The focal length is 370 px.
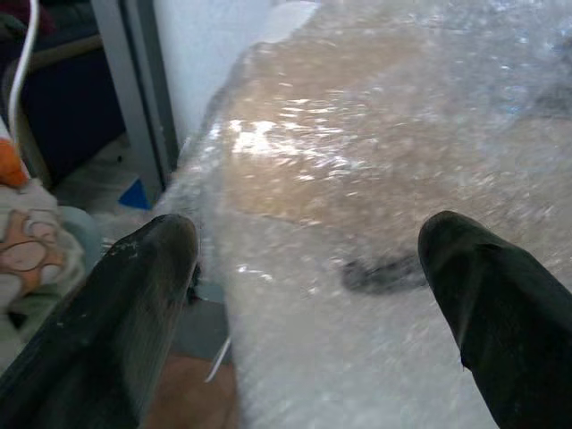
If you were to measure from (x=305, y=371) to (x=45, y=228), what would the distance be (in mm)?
277

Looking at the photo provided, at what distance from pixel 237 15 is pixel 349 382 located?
24.52 inches

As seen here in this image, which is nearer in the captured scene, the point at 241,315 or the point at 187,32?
the point at 241,315

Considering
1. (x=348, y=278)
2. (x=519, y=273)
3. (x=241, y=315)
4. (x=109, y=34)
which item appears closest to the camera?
(x=519, y=273)

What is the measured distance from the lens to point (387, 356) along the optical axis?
0.548ft

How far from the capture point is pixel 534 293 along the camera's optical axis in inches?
2.50

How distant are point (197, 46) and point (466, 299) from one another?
2.308ft

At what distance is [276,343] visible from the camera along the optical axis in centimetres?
18.6

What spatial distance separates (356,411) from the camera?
7.67 inches

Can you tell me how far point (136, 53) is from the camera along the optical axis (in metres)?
0.649

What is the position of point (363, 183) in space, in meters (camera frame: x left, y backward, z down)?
(-0.031, -0.146, -0.012)

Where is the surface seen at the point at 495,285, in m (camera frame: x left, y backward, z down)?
(-0.041, -0.070, 0.014)

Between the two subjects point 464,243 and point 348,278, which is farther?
point 348,278

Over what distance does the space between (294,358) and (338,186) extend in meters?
0.097

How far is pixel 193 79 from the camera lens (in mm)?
711

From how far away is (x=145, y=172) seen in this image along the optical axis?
795 mm

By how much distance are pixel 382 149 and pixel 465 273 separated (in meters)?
0.074

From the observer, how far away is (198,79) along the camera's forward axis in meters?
0.709

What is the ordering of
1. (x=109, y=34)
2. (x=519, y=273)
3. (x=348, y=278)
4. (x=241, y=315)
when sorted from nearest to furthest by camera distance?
(x=519, y=273) < (x=348, y=278) < (x=241, y=315) < (x=109, y=34)

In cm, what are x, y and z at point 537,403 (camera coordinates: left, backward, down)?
(-4.3, -6.1, 3.2)

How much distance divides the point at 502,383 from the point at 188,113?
0.771 metres

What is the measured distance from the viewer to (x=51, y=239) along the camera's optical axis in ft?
1.096

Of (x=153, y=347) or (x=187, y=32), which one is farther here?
(x=187, y=32)
